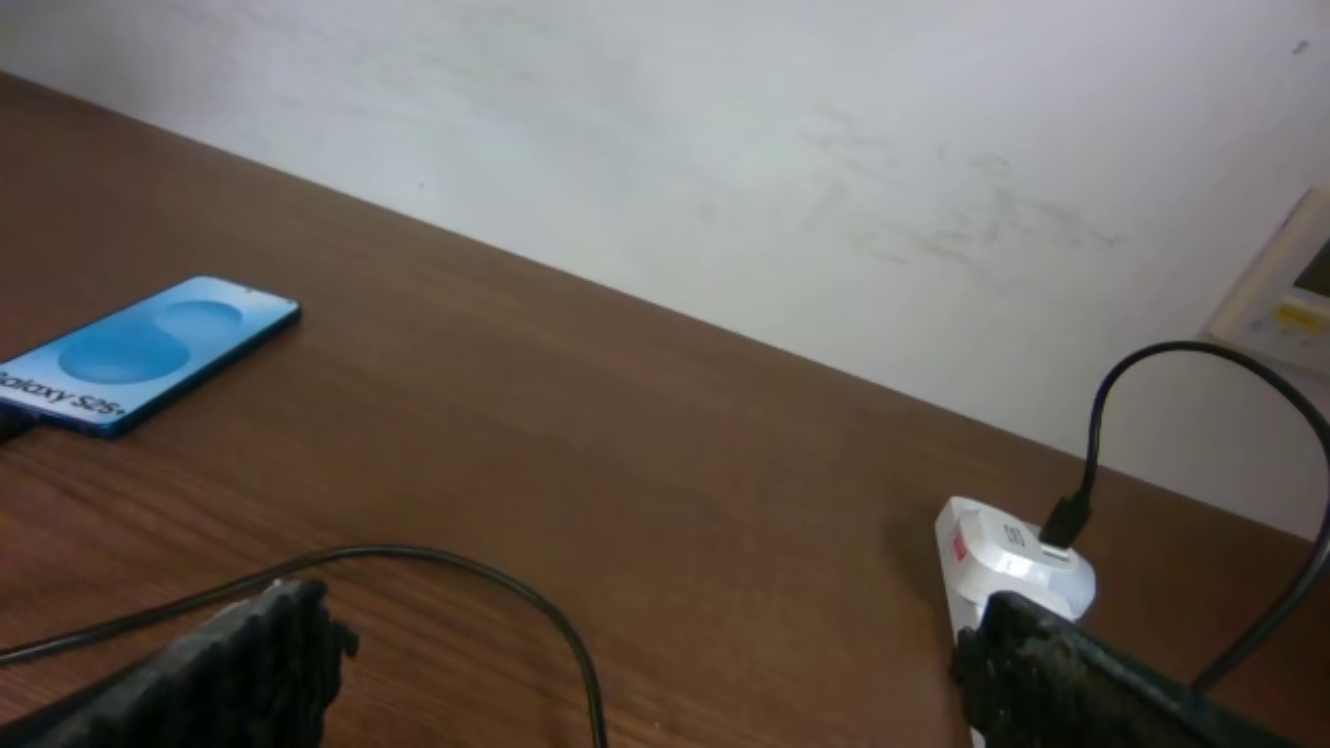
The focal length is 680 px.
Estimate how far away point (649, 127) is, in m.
0.578
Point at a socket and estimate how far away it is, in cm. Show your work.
Pixel: (1006, 566)
Edge pixels: (941, 567), (1075, 551)
Size in the image = sqrt((1075 - 941)^2 + (567 - 551)^2) = 135 px
Physical size: about 6.8 cm
Depth = focal length * physical size / size in the image = 680 * 6.8 / 135 = 34.3 cm
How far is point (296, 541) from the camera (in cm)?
29.9
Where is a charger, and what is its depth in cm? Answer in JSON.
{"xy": [479, 572], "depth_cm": 31.1}
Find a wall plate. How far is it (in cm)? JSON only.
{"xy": [1297, 281], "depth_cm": 50.5}
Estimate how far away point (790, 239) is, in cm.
59.2
